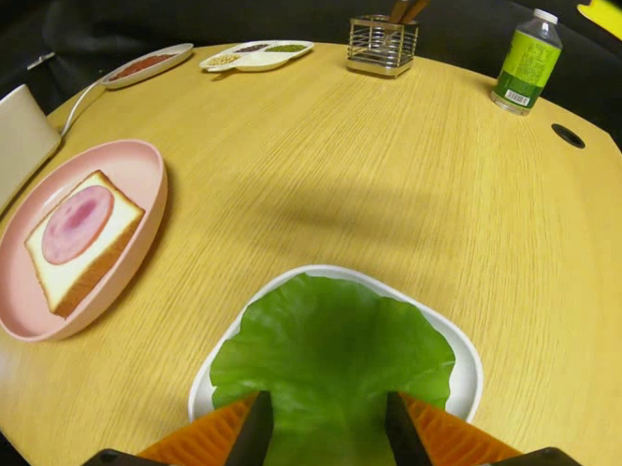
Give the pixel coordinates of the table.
(383, 196)
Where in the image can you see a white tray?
(468, 373)
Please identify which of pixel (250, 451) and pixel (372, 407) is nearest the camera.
pixel (250, 451)
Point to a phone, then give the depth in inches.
phone not found
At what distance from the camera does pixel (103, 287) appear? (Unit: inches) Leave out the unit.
6.5
